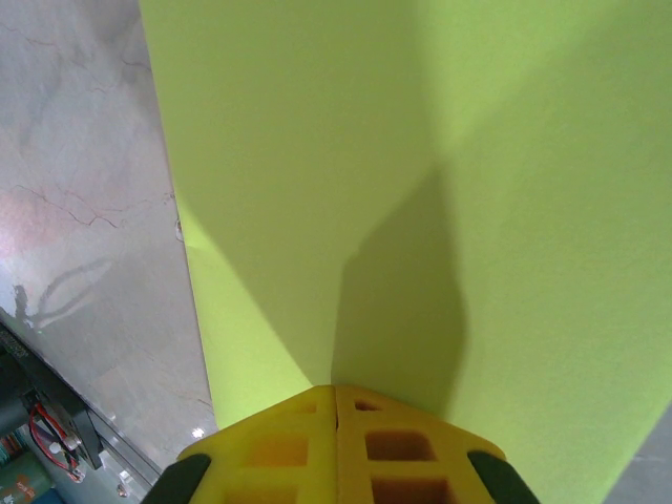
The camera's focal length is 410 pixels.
Input: Tell me the distance from the camera to the paper at x=440, y=159. Use a full sentence.
Output: By my estimate, the paper at x=440, y=159 is 56 mm from the camera.
Input: Next: pixel x=42, y=237 or pixel x=57, y=379, which is closer to the camera? Use a full sentence.
Output: In the depth comparison of pixel x=42, y=237 and pixel x=57, y=379, the closer one is pixel x=42, y=237.
Input: Estimate the distance from the camera to pixel x=196, y=386. Use a full sentence.
Output: The distance between the lens and pixel x=196, y=386 is 142 mm.
Input: Distance, pixel x=57, y=379 to the paper at x=440, y=159? Use a full sentence.
Output: The real-world distance between pixel x=57, y=379 and the paper at x=440, y=159 is approximately 325 mm.
